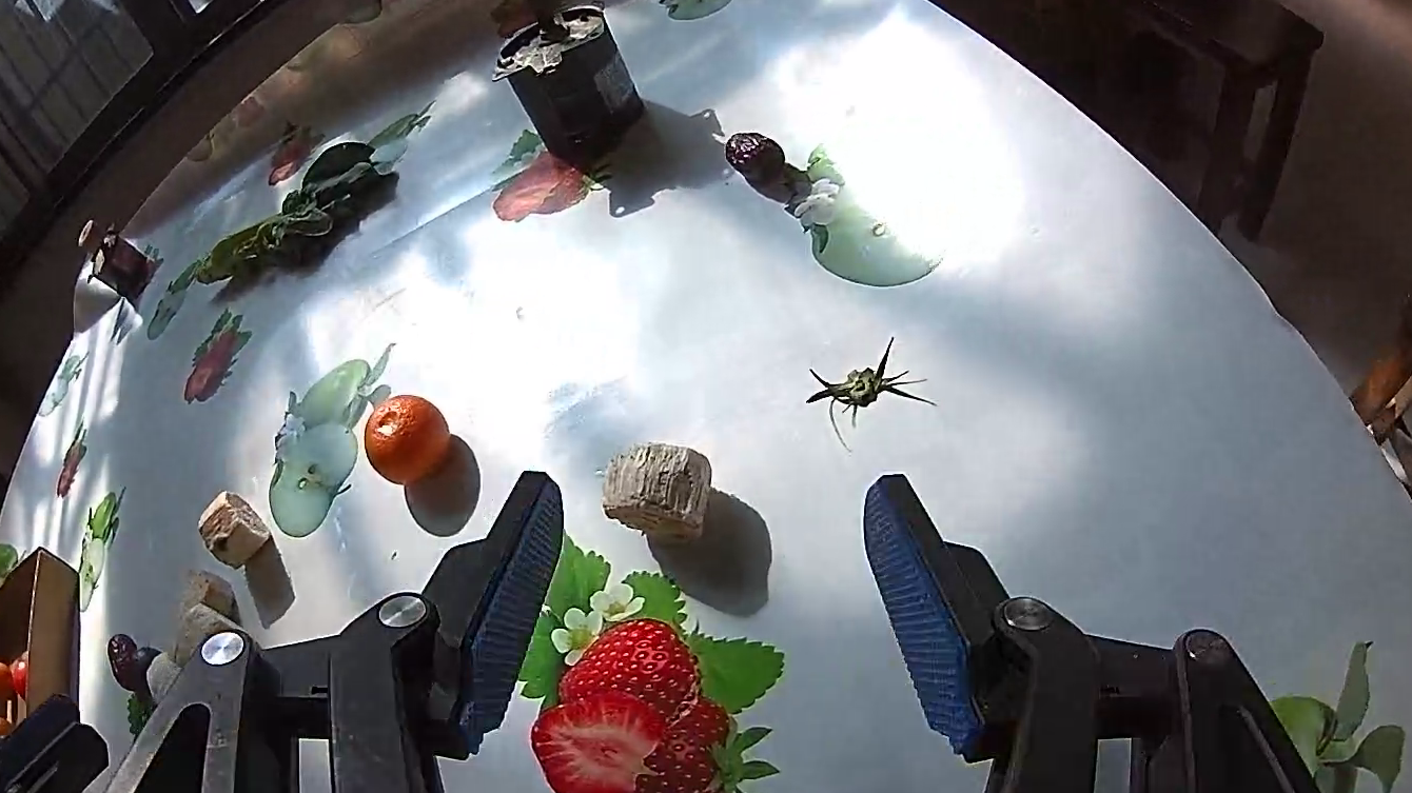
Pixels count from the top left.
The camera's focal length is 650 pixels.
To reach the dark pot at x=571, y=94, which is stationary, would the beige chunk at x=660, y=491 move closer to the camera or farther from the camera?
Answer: farther
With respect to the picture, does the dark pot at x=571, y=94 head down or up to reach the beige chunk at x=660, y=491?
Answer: down
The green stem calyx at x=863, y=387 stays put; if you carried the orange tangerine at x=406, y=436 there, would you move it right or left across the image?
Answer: right
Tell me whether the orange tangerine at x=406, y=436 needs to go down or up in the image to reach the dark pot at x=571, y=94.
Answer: up
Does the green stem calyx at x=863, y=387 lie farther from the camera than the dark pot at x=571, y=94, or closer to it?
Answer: closer
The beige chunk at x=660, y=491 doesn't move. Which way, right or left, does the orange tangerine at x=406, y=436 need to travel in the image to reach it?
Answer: right
